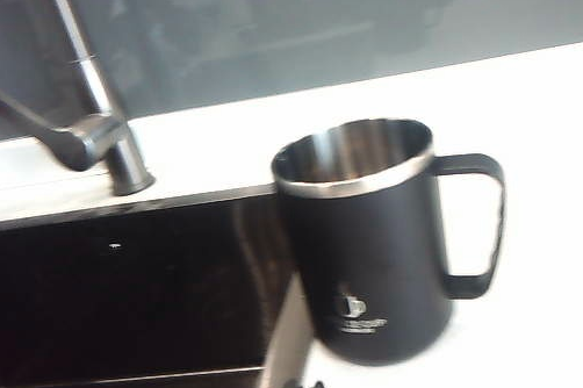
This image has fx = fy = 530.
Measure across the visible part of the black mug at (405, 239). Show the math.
Real span ≈ 12.3 cm
Endpoints: (370, 120), (434, 338)
Span in the image = √((434 − 370)² + (338 − 120)²) = 227 px
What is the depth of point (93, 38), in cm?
58.4
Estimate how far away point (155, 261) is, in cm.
51.7
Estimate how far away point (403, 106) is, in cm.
58.5
